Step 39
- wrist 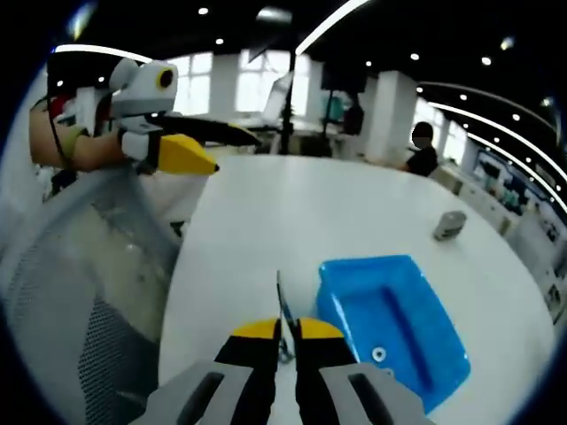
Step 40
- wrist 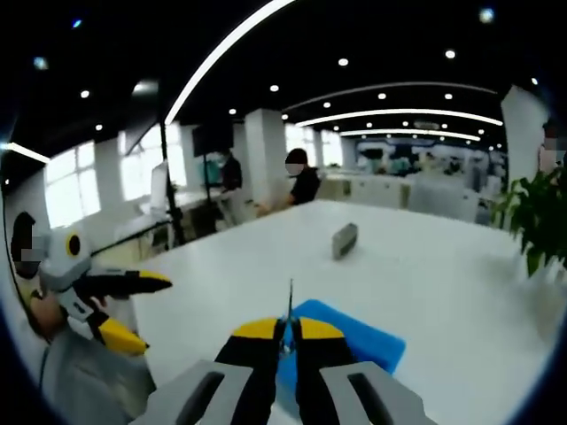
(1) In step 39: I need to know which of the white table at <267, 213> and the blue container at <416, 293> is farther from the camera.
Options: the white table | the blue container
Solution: the white table
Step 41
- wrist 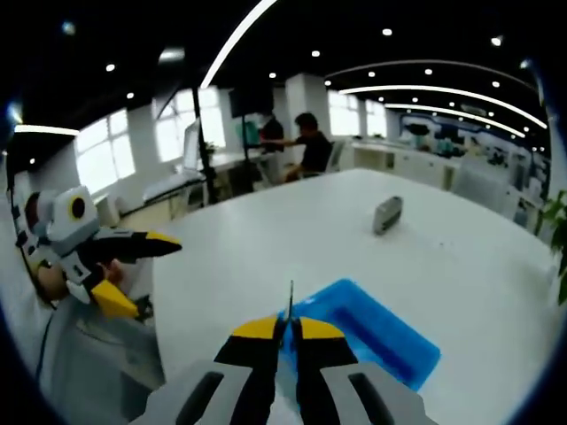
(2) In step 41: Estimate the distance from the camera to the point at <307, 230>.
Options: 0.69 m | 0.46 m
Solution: 0.46 m
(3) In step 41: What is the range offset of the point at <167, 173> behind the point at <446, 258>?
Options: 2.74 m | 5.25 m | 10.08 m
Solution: 2.74 m
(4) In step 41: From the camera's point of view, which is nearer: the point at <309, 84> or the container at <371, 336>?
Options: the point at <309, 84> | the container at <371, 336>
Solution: the container at <371, 336>
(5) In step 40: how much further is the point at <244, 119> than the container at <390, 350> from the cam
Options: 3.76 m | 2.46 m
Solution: 3.76 m
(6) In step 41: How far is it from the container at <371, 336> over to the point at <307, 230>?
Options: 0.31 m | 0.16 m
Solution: 0.31 m
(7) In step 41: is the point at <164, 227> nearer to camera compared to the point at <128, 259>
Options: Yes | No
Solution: No
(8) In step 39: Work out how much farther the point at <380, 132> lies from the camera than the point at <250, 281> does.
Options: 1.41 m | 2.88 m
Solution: 2.88 m
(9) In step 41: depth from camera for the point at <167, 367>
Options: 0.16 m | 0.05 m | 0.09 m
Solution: 0.16 m
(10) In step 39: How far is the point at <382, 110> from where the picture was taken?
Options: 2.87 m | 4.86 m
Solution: 2.87 m
